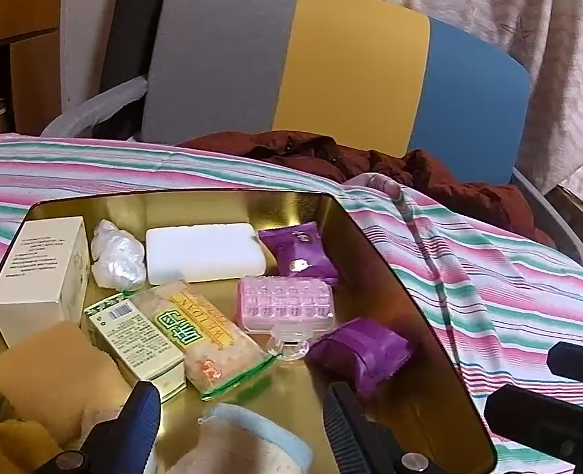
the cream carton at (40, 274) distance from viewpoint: 19 cm
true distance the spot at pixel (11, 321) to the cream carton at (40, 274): 4 cm
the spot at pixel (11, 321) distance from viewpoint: 17 cm
